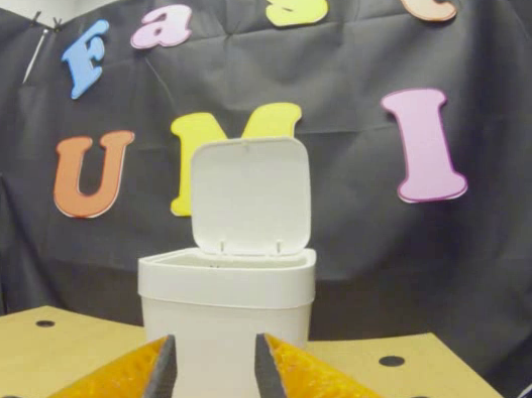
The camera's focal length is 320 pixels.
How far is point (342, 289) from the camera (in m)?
0.662
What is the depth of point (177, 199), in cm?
84.8
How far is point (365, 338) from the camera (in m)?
0.651
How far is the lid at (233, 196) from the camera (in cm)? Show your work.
Real size: about 19.2 cm
Edge pixels: (191, 196), (310, 196)
Size in pixels = 310 - 191 = 119 px
Distance from the camera = focal length * real size / size in pixels = 320 * 19.2 / 119 = 51.6 cm
